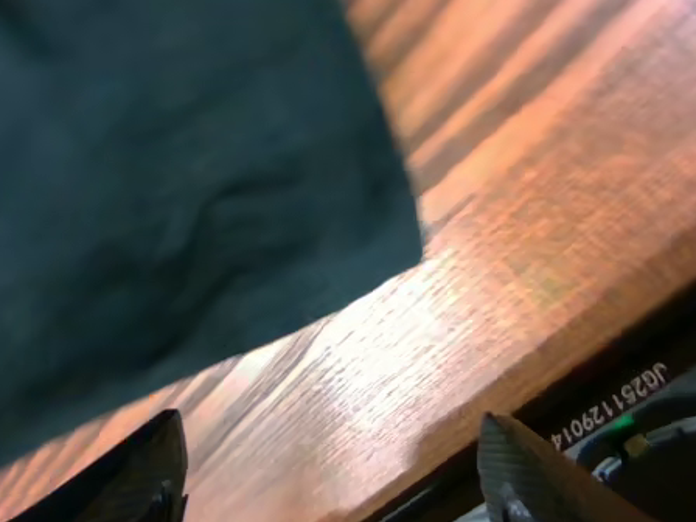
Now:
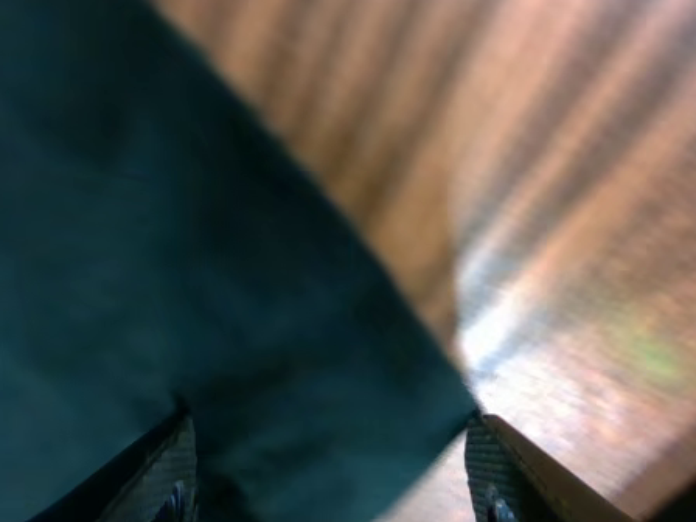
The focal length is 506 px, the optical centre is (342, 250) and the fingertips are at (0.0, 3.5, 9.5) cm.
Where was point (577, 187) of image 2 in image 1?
[510, 101]
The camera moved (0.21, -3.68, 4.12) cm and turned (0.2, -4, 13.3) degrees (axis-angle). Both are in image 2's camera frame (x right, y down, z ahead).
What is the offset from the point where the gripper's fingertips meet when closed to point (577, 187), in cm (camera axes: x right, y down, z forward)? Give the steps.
Same point in image 1: (510, 101)
Lens distortion: small
Without the rotation = (510, 101) rotated by (-0.2, 4, -13.3) degrees = (510, 60)
Disparity in y = 60 - 187 = -127 px
Pixels from centre = 60 - 250 = -190 px
Depth = (focal length * move down - pixels from centre * move ahead) / disparity = (506 * (-3.68) - (-190) * 4.12) / (-127) = (-1862.08 - (-782.8)) / (-127) = -1079.28 / (-127) = 8.5 cm
Right of the camera = (x - centre x) * depth / focal length = (577 - 342) * 8.5 / 506 = 3.9 cm
Down from the camera = (y - centre y) * depth / focal length = (187 - 250) * 8.5 / 506 = -1.1 cm
Offset = (right, down, depth) - fingertips = (3.9, -1.1, 8.5) - (0.0, 3.5, 9.5) = (3.9, -4.6, -1.0) cm
Between the fingers? no
